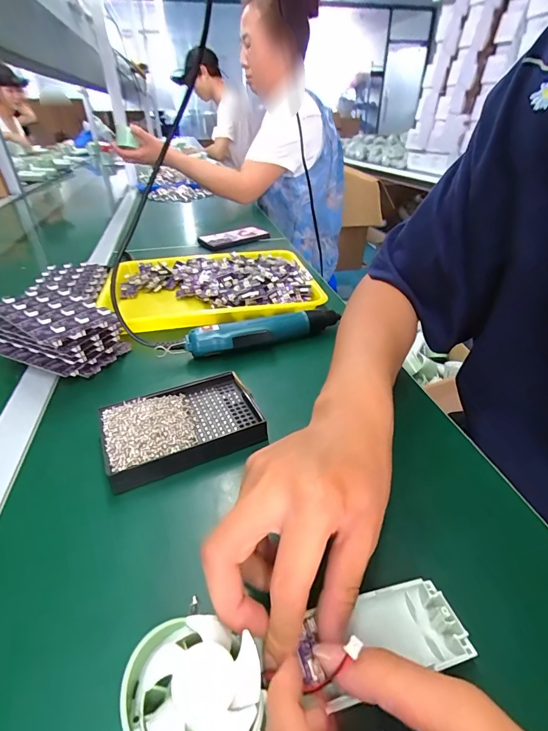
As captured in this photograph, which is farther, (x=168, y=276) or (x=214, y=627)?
(x=168, y=276)

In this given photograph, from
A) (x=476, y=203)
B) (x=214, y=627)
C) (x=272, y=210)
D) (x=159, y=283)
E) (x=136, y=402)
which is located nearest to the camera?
(x=214, y=627)

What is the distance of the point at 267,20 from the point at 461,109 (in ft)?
2.60

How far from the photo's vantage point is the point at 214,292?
22.32 inches

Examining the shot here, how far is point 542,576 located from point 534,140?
1.000ft

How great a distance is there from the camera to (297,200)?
1133mm

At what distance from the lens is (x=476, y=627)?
27.0 cm

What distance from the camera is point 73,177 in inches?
75.91

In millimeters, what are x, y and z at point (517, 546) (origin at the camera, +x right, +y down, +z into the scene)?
(195, 145, 293)

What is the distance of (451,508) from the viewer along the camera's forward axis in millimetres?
328

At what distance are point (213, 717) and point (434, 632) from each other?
0.439 feet

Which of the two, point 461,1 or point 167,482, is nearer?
point 167,482

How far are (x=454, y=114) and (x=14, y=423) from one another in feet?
5.64

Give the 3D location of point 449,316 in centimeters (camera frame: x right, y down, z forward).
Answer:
(17.2, -4.8, 36.0)

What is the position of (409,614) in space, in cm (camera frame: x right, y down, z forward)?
(8.0, 14.7, 21.7)

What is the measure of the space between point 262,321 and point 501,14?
1520 mm

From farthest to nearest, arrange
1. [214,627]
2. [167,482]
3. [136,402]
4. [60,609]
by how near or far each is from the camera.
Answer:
1. [60,609]
2. [136,402]
3. [167,482]
4. [214,627]

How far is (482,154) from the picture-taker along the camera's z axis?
257mm

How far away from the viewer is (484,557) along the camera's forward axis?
0.30 meters

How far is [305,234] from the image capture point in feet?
3.81

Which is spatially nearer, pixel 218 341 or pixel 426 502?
pixel 426 502

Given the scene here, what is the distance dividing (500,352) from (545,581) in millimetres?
180

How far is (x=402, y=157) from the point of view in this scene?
5.594ft
